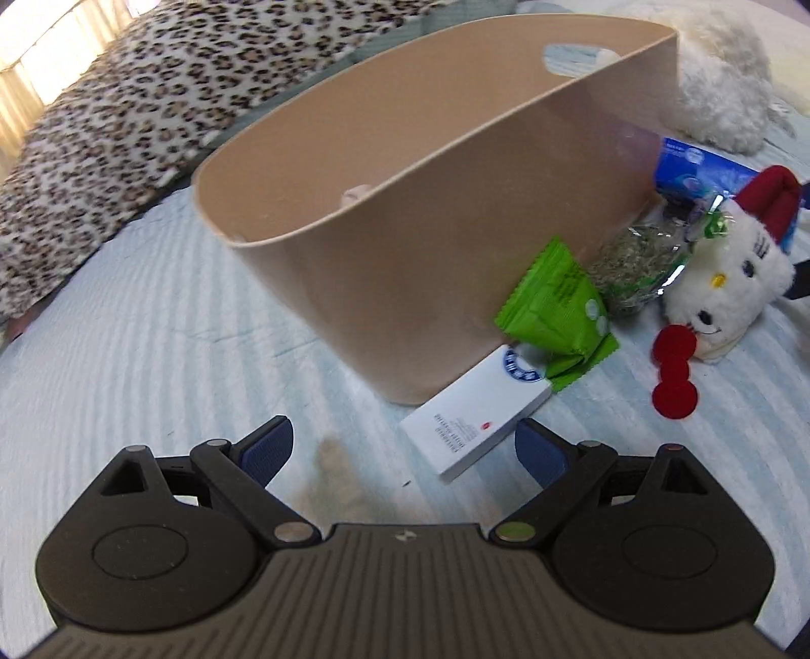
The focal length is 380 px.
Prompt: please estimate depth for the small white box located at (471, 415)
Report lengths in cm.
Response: About 15.1cm from the camera.

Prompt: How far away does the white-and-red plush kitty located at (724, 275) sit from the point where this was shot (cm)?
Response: I'd estimate 11.2cm.

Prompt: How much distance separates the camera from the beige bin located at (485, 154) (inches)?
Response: The depth is 4.0in.

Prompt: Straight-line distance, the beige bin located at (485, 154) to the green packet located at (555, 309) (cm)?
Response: Looks like 6.9cm.

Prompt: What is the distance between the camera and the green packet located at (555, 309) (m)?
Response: About 0.142m.

